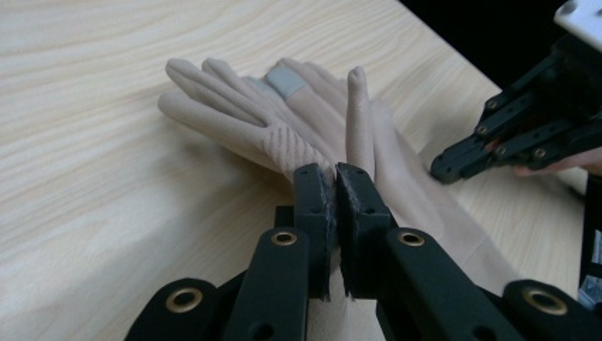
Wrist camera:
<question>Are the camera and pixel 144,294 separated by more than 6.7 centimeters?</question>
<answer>Yes.</answer>
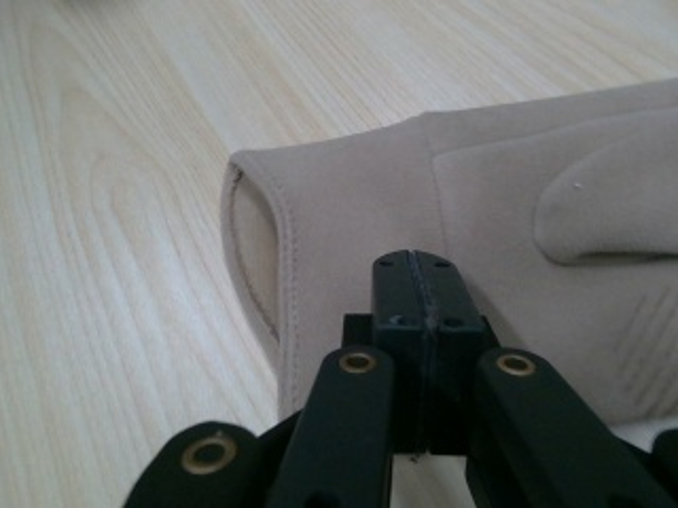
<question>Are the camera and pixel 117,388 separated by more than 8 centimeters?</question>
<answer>Yes.</answer>
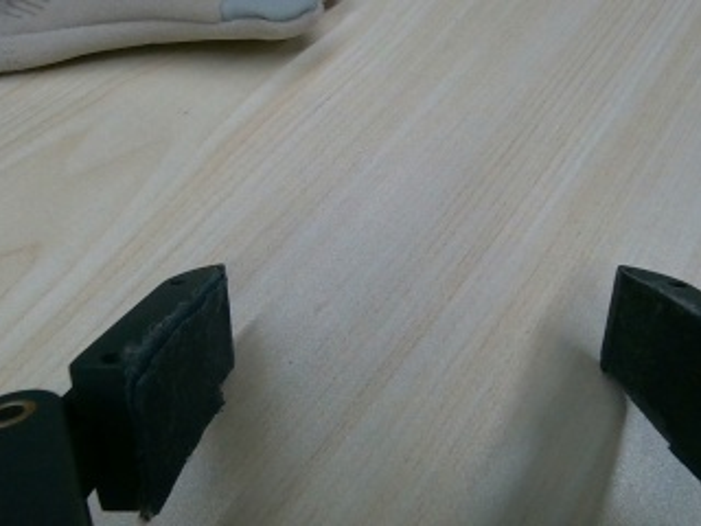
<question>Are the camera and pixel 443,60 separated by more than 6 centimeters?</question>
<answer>Yes.</answer>
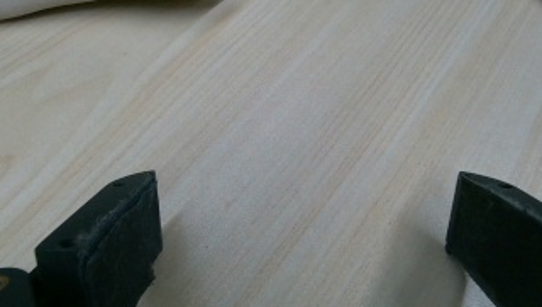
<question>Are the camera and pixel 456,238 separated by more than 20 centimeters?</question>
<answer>No.</answer>
